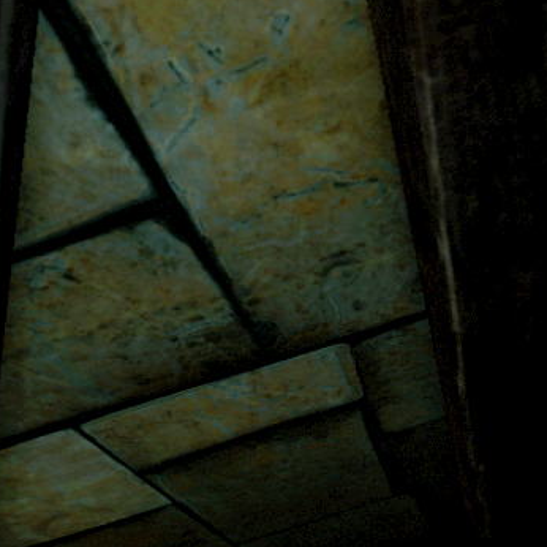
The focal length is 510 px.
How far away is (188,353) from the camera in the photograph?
0.91 m

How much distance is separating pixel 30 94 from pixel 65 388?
55 cm

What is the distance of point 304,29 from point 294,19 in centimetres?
1

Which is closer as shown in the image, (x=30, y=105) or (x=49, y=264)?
(x=30, y=105)

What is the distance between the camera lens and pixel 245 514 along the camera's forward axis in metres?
1.43

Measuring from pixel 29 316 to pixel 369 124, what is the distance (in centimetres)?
58

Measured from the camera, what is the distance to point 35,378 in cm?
90

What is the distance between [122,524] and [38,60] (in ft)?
3.90

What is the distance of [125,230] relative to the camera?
2.33 feet

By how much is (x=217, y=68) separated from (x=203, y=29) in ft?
0.14

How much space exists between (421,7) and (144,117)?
33 cm

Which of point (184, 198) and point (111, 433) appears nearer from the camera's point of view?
point (184, 198)

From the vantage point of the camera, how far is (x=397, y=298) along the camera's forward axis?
2.89 feet

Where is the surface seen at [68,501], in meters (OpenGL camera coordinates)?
(-0.47, -0.53, -1.23)

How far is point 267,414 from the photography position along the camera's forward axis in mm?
1087

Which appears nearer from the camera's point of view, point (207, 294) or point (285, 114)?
point (285, 114)

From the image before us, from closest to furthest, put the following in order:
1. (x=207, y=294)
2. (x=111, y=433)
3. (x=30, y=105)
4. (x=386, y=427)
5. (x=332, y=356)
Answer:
(x=30, y=105) → (x=207, y=294) → (x=332, y=356) → (x=111, y=433) → (x=386, y=427)

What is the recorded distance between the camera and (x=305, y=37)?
0.55 metres

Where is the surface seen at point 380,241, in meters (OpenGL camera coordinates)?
(0.17, 0.05, -0.78)

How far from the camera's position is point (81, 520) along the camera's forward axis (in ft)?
4.28

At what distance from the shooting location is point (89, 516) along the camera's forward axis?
1.29 meters

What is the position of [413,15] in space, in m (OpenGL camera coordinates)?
(0.13, 0.25, -0.47)

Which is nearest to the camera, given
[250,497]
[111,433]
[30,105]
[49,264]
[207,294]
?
[30,105]
